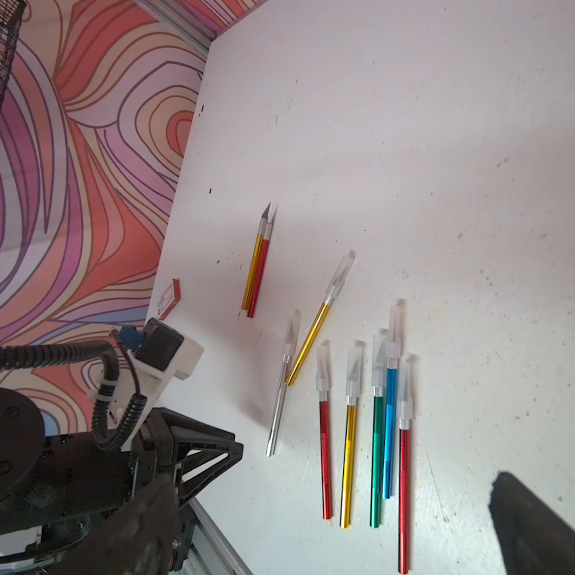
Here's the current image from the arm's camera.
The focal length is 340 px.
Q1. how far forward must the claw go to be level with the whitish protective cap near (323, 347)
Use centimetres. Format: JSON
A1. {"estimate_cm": 22.4}

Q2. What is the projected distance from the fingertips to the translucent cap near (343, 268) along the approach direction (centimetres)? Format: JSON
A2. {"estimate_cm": 25.7}

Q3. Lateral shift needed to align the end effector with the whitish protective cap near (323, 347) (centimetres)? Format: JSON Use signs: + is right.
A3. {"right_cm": -1.5}

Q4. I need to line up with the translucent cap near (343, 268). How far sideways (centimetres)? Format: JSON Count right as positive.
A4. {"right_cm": 0.5}

